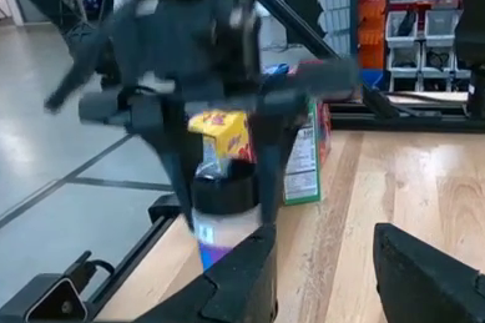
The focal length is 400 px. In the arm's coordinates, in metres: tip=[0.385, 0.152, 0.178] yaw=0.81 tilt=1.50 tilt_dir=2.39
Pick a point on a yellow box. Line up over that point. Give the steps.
Yellow box: pixel (217, 135)
Going straight down, the gripper lands: below the picture
Offset right in the picture ~ -0.071 m
Offset up in the picture ~ 0.221 m
Picture right, in the arm's axes = (cos(yaw), sin(yaw)) = (cos(0.81), sin(0.81)) = (0.689, 0.724)
Picture up, in the arm's axes = (-sin(yaw), cos(yaw)) = (-0.724, 0.689)
Move = offset right * picture right + offset up * picture up = -0.071 * (0.689, 0.724) + 0.221 * (-0.724, 0.689) = (-0.209, 0.101) m
Goal = tip + move = (0.385, 0.152) + (-0.209, 0.101) = (0.176, 0.253) m
Length of the move = sqrt((-0.209)**2 + 0.101**2) = 0.232 m
Lined up before moving (within 0.02 m)? 0.232 >= 0.02, so no
